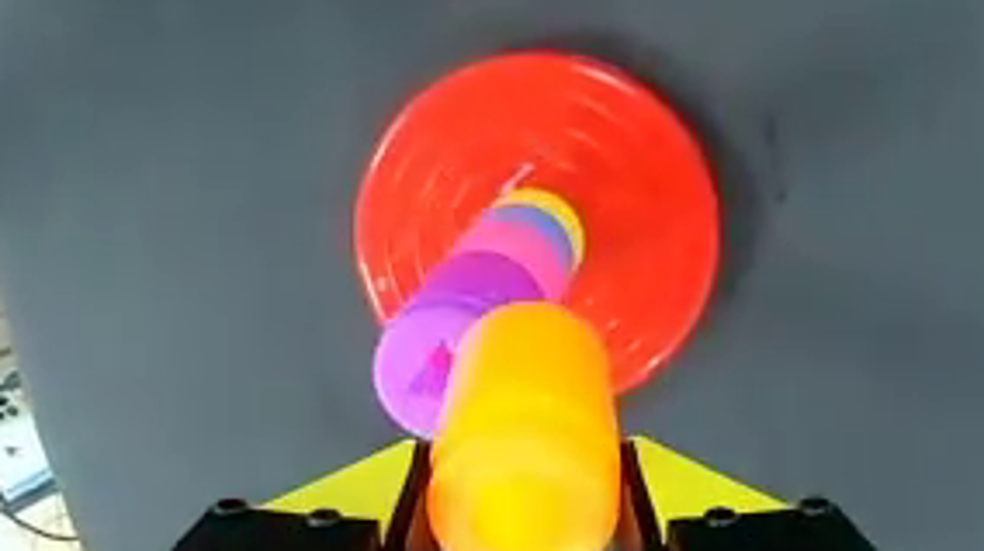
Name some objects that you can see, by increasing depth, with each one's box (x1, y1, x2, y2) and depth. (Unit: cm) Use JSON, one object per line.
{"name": "purple cup", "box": [371, 295, 489, 440], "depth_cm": 14.5}
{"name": "red plate", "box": [353, 52, 721, 392], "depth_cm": 32.1}

